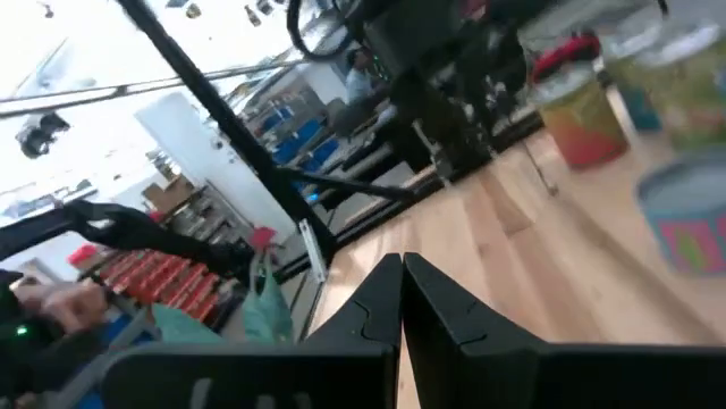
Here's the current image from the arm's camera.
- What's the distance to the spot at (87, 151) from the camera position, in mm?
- 4156 millimeters from the camera.
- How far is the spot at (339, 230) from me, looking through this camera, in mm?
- Estimated at 953 millimeters.
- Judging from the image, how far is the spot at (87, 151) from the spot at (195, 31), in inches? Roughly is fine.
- The distance is about 74 inches.
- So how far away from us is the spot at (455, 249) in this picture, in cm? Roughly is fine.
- It's 57 centimeters away.
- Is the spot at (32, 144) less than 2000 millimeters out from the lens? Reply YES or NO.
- NO
